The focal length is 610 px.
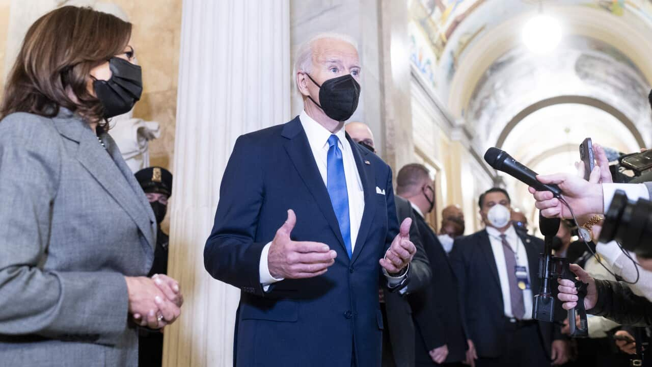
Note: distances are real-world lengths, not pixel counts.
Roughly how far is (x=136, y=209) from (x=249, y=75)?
193 cm

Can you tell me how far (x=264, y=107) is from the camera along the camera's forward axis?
12.2 feet

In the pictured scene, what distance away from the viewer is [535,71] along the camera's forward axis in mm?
18391

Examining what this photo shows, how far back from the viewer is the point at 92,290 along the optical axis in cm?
174

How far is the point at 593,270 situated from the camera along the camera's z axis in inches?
186

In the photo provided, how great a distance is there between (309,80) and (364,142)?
1286mm

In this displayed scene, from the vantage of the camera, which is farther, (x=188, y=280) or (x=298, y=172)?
(x=188, y=280)

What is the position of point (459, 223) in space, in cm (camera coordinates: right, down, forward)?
(161, 48, 739)

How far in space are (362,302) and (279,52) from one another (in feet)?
6.78

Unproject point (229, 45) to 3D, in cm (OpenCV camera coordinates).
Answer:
(-61, -87, 387)

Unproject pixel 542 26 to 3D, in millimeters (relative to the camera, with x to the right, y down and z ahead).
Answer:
(5409, -3909, 15281)

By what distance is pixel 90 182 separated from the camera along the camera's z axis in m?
1.88

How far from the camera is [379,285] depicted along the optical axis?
2.56 metres

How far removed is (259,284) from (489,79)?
53.4 ft

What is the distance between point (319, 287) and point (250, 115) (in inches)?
64.8

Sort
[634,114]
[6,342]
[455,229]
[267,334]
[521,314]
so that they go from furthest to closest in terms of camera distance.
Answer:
[634,114], [455,229], [521,314], [267,334], [6,342]

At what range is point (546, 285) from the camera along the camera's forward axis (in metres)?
2.67

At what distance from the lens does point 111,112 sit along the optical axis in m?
2.06

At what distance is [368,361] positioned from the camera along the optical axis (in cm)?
232

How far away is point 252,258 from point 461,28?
13.6 meters

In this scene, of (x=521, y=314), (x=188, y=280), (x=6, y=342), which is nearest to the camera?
(x=6, y=342)

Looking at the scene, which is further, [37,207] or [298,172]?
[298,172]

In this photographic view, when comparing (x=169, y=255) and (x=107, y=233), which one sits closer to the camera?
(x=107, y=233)
